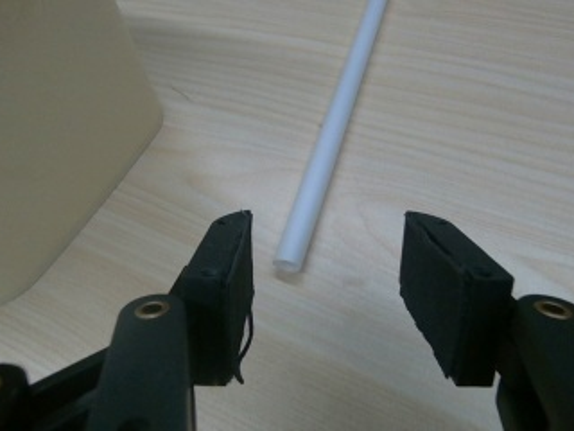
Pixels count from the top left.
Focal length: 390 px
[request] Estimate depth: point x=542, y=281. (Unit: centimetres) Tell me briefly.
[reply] Roughly 15.5 centimeters from the viewpoint.
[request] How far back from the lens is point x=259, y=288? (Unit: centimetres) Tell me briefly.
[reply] Roughly 16.6 centimeters from the viewpoint.
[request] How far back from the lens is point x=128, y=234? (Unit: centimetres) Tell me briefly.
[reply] Somewhere near 18.8 centimeters.
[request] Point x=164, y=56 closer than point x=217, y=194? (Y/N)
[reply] N
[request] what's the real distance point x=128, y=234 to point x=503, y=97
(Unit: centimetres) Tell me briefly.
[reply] Around 20.7 centimeters, point to point.
